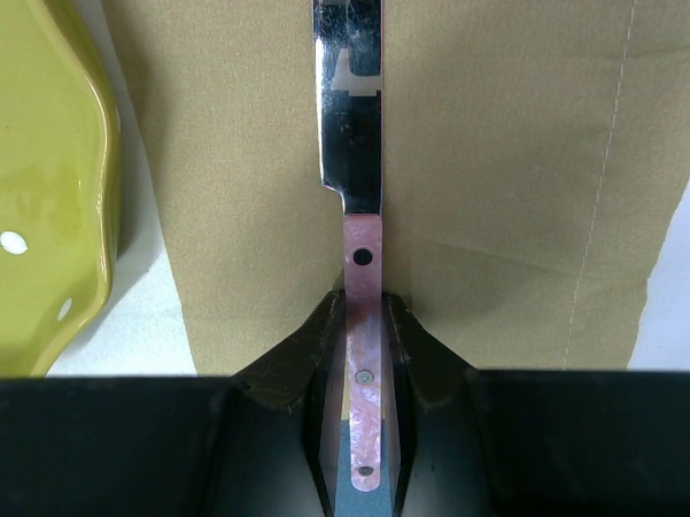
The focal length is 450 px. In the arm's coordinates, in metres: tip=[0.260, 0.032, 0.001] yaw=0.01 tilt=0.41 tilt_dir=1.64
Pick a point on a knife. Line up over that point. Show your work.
Knife: at (348, 40)
Spot straight below the gripper: (363, 302)
Offset right in the image ≈ -0.002 m
Offset up in the image ≈ 0.079 m
Image right, in the arm's axes = (cos(yaw), sin(yaw)) = (cos(0.01), sin(0.01)) = (1.000, 0.010)
Image up, in the arm's axes = (-sin(yaw), cos(yaw)) = (-0.010, 1.000)
Move = offset right × image right + offset up × image up = -0.002 × (1.000, 0.010) + 0.079 × (-0.010, 1.000) = (-0.003, 0.079) m
New position = tip + move = (0.260, 0.032) + (-0.003, 0.079) = (0.257, 0.111) m
Length of the move = √((-0.003)² + 0.079²) = 0.079 m
Lined up before the move (within 0.02 m)? 0.079 ≥ 0.02, so no
